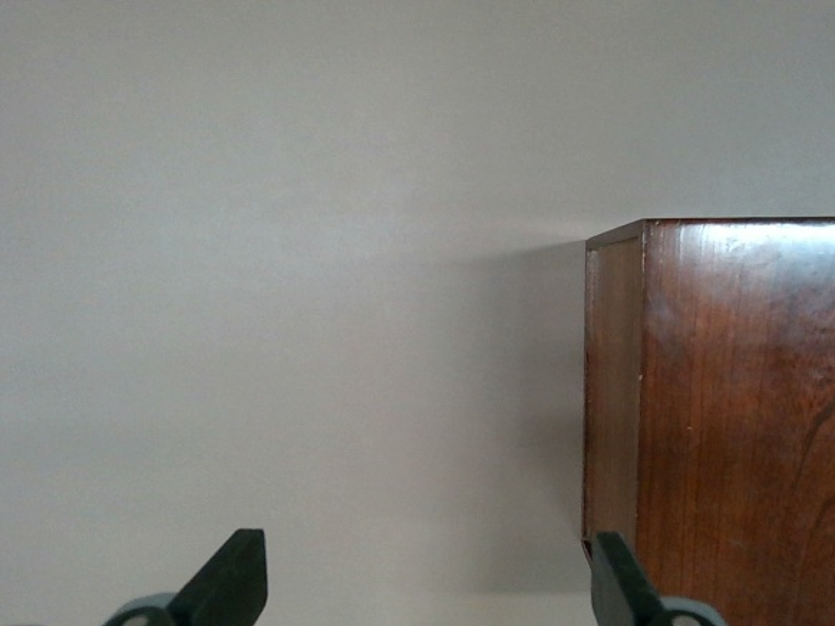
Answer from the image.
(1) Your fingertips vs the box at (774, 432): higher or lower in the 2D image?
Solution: The fingertips are lower in the 2D image.
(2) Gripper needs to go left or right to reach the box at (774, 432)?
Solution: Right, judging by the image.
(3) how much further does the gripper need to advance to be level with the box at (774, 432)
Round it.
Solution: It's 9 in.
